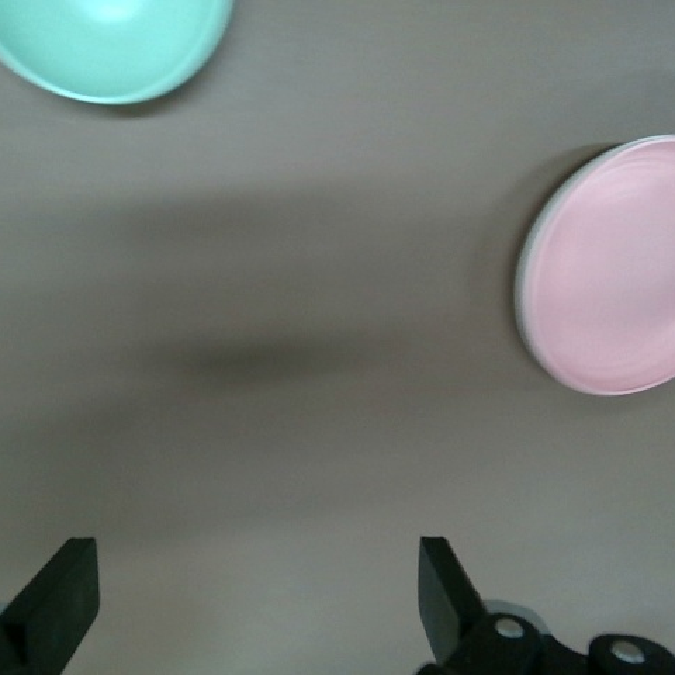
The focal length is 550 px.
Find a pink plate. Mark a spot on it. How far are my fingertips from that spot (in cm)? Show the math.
Where the fingertips would meet: pixel (259, 549), depth ≈ 16.4 cm
Pink plate: pixel (629, 288), depth ≈ 43.7 cm
Ahead = object depth - fingertip depth = 43.7 - 16.4 = 27.3 cm
Right of the fingertips ≈ 28.1 cm
Down from the fingertips ≈ -10.6 cm
Distance = √(ahead² + right² + down²) = √(27.3² + 28.1² + (-10.6)²) = 40.6 cm
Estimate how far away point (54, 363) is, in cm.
39.0
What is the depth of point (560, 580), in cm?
55.1
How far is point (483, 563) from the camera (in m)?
0.53
